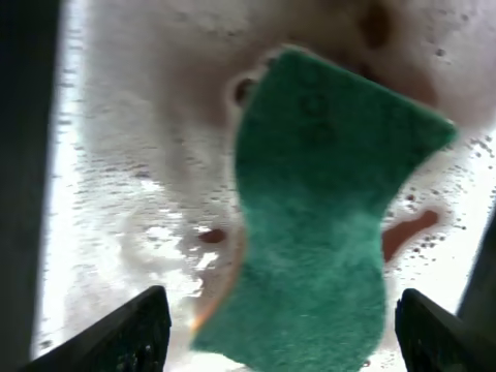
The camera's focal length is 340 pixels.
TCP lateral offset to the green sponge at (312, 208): 0.4 in to the right
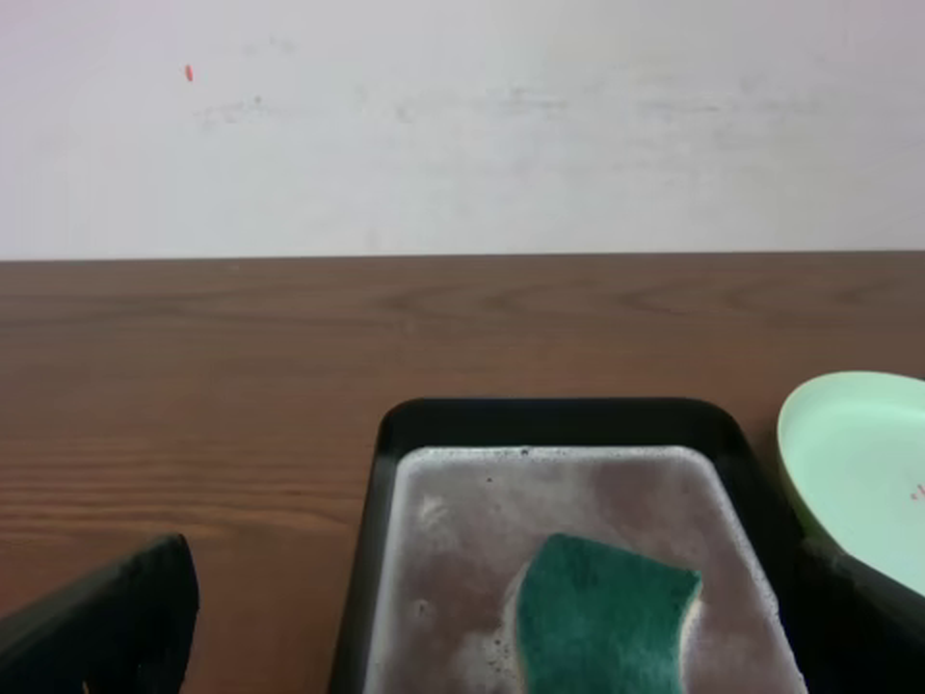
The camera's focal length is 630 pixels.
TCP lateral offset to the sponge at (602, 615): 1.7 in to the right
